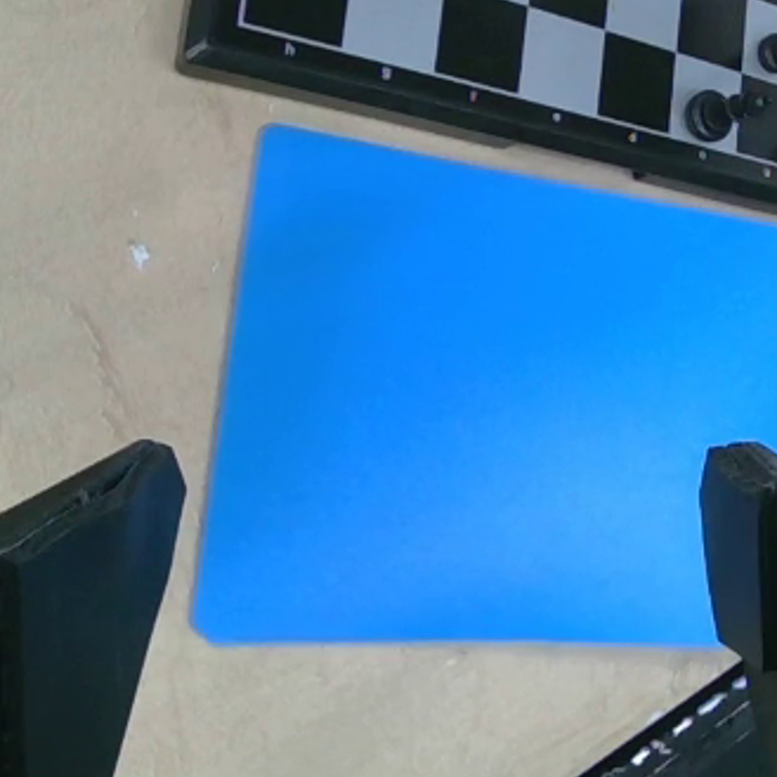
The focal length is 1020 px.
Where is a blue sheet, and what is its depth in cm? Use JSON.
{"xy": [518, 390], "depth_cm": 35.1}
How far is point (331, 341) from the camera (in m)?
0.325
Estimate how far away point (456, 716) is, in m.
0.341
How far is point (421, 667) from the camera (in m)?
0.336
